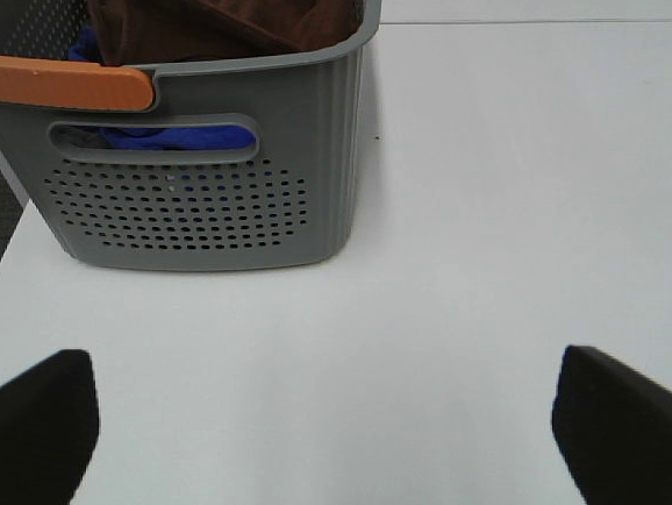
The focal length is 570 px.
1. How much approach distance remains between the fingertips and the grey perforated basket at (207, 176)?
Something like 25.9 centimeters.
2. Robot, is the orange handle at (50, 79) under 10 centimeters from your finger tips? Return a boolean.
False
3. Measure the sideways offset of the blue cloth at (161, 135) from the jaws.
Roughly 10.1 centimeters left.
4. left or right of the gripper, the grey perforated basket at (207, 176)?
The answer is left.
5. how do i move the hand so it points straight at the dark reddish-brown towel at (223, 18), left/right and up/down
7.6 centimeters left and 7.3 centimeters up.
